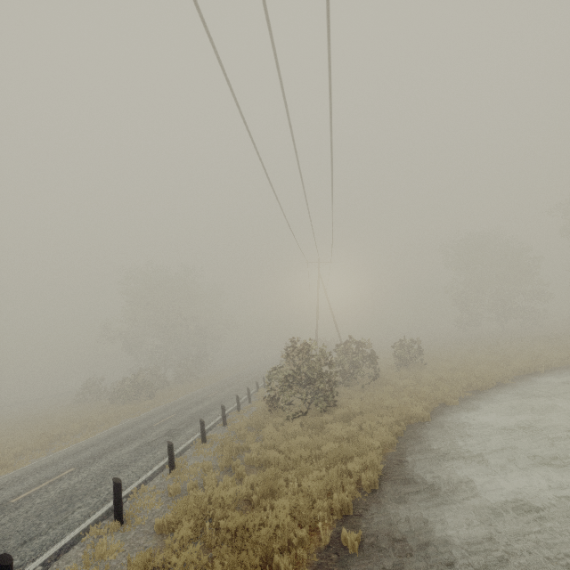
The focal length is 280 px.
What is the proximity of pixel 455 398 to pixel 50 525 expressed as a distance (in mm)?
15276

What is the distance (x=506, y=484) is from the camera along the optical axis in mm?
6730

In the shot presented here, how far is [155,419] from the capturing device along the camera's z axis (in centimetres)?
1761

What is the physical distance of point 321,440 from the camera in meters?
9.89

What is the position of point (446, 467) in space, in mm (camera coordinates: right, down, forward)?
(4431, 4993, 7812)

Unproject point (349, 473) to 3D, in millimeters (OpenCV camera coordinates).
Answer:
(1780, 5192, 7855)

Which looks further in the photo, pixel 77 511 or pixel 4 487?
pixel 4 487

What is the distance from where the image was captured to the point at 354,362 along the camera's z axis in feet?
62.1

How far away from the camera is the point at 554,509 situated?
18.7 feet

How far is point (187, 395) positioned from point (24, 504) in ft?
60.2

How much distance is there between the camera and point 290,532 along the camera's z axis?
18.6ft

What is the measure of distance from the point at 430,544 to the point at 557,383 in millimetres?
13623

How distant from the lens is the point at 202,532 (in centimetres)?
622

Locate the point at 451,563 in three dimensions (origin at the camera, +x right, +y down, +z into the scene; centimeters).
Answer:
(279, 468, 479)

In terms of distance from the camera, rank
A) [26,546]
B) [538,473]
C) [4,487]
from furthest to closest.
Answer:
[4,487], [538,473], [26,546]

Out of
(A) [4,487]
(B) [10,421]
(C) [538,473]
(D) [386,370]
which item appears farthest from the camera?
(B) [10,421]

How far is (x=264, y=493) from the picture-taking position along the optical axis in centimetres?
714

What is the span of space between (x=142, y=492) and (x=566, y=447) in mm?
12265

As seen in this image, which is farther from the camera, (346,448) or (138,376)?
(138,376)

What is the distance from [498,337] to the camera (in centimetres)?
3123

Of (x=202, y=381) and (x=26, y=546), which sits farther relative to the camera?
(x=202, y=381)
